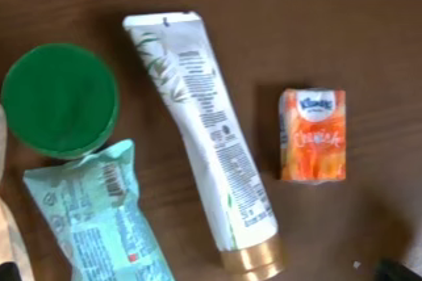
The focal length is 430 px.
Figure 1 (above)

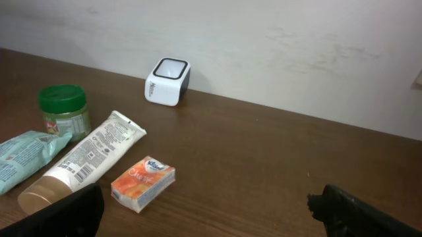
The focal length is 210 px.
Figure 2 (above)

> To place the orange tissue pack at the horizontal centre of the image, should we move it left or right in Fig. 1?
left
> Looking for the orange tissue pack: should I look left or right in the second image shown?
left
